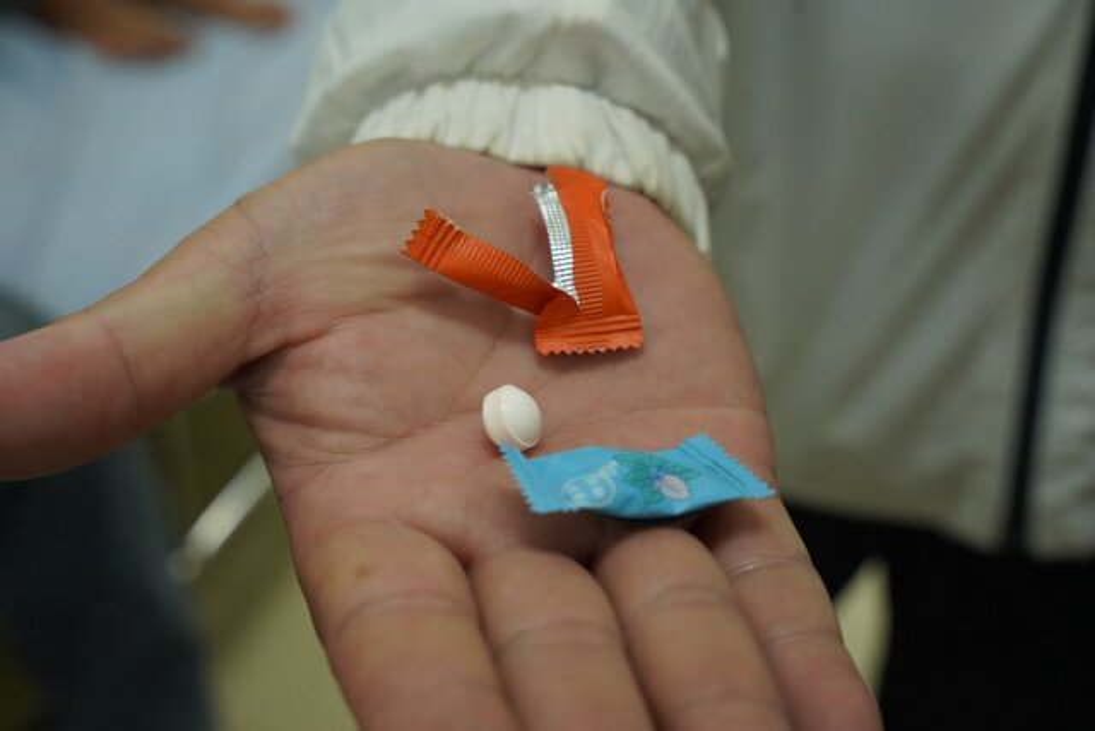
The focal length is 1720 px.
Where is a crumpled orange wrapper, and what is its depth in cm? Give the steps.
Location: (529, 288)
Opposite edges: (416, 226), (637, 309)
Size in pixels = √((637 - 416)² + (309 - 226)²) = 236 px
Actual size ≈ 4.2 cm
Depth = focal length × actual size / size in pixels = 1720 × 4.2 / 236 = 30.6 cm
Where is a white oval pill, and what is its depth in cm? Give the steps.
Location: (512, 418)
Opposite edges: (491, 391), (534, 445)
Size in pixels = √((534 - 491)² + (445 - 391)²) = 69 px
Actual size ≈ 1.1 cm
Depth = focal length × actual size / size in pixels = 1720 × 1.1 / 69 = 27.4 cm
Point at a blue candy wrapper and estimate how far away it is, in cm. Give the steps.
Location: (633, 480)
Opposite edges: (517, 480), (760, 480)
Size in pixels = 760 - 517 = 243 px
Actual size ≈ 3.9 cm
Depth = focal length × actual size / size in pixels = 1720 × 3.9 / 243 = 27.6 cm
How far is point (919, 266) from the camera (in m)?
0.385
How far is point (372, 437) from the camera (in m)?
0.284
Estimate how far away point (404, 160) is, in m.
0.314
